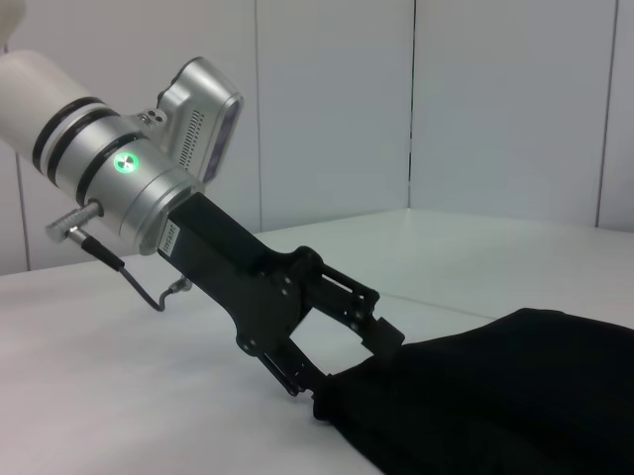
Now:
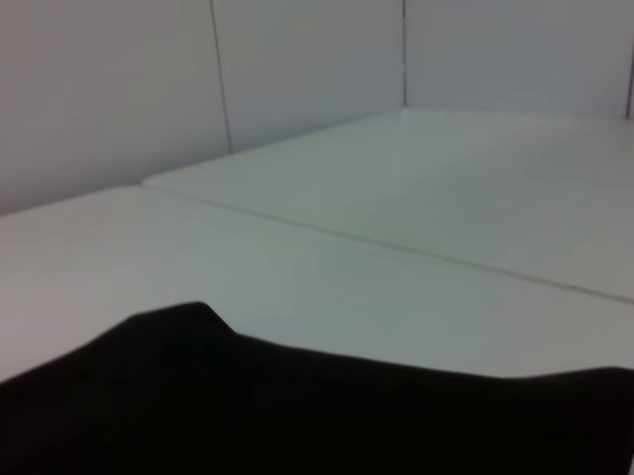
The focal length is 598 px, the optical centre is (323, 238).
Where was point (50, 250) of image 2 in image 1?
[128, 287]
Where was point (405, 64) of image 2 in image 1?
[411, 174]
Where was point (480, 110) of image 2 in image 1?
[474, 215]
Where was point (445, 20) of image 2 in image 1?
[446, 140]
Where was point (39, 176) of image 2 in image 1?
[108, 236]
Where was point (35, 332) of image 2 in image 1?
[135, 332]
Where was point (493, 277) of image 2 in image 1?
[479, 319]
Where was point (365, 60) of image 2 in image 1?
[378, 167]
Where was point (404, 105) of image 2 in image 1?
[408, 207]
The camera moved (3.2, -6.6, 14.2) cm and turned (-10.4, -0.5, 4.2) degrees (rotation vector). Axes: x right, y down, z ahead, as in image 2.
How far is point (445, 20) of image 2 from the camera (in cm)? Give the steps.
Same point in image 1: (446, 140)
Lens distortion: small
Corrected for the turn = (446, 140) rotated by (10.4, 0.5, -4.2) degrees = (446, 14)
Disparity in y = 14 - 20 = -6 px, too small to triangulate
Depth ≈ 104.9 cm
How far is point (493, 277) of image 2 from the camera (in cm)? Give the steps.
Same point in image 1: (479, 319)
Lens distortion: small
Corrected for the turn = (479, 319) rotated by (10.4, 0.5, -4.2) degrees = (485, 198)
Disparity in y = 198 - 277 = -79 px
Pixels from centre = 198 - 238 = -40 px
Depth = (focal length · move down - pixels from centre · move ahead) / disparity = (598 · (-6.6) - (-40) · 14.2) / (-79) = (-3946.8 - (-568)) / (-79) = -3378.8 / (-79) = 42.8 cm
